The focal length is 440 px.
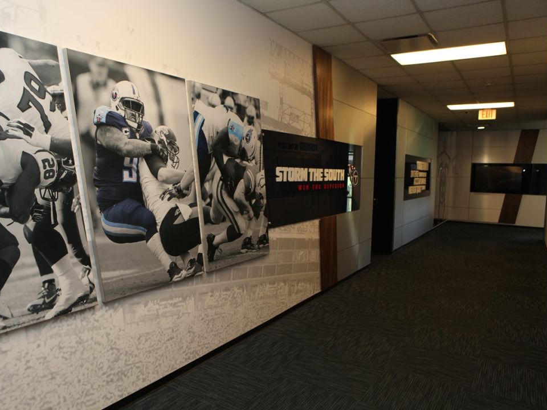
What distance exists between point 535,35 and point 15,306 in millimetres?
5072

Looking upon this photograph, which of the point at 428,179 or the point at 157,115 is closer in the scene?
the point at 157,115

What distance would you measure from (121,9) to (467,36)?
3558mm

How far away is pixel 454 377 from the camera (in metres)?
3.46

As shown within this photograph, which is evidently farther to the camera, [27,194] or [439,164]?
[439,164]

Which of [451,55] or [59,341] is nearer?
[59,341]

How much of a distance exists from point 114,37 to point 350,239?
14.8 feet

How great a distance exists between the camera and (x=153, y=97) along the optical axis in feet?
9.52

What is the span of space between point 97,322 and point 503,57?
5.26 metres

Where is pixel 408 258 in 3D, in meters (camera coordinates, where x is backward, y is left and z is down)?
(-7.93, -2.33, 0.94)

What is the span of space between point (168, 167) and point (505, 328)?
3686mm

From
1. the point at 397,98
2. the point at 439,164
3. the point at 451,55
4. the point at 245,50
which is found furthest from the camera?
the point at 439,164

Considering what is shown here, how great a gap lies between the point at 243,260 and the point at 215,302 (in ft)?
1.55

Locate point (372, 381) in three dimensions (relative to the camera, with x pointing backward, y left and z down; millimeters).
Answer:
(-3349, -730, 1309)

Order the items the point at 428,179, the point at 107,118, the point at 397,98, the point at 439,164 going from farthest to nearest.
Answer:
1. the point at 439,164
2. the point at 428,179
3. the point at 397,98
4. the point at 107,118

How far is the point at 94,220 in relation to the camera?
252cm

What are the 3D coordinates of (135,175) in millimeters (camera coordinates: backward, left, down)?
(-2796, 888, -192)

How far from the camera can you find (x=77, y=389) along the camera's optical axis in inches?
97.5

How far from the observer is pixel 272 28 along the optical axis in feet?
14.1

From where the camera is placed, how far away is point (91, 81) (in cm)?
249

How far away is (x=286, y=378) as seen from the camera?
10.9 ft

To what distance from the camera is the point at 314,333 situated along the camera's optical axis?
425 centimetres

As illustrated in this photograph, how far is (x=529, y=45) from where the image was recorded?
16.2ft
